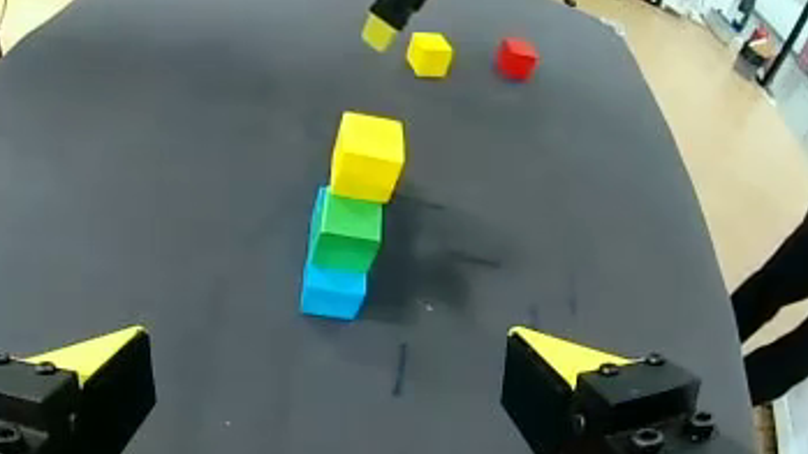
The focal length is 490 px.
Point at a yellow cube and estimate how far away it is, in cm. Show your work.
Location: (369, 144)
Opposite edges: (362, 197), (375, 117)
Size in pixels = sqrt((375 - 362)**2 + (197 - 117)**2) = 81 px
Actual size ~ 4.0 cm
Distance from the camera = focal length * actual size / size in pixels = 490 * 4.0 / 81 = 24.2 cm
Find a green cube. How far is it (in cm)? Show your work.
Location: (343, 225)
Opposite edges: (336, 269), (353, 199)
Size in pixels = sqrt((353 - 336)**2 + (269 - 199)**2) = 72 px
Actual size ~ 3.6 cm
Distance from the camera = focal length * actual size / size in pixels = 490 * 3.6 / 72 = 24.5 cm
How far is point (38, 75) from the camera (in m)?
0.35
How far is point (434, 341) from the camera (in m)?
0.26
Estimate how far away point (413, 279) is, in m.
0.29
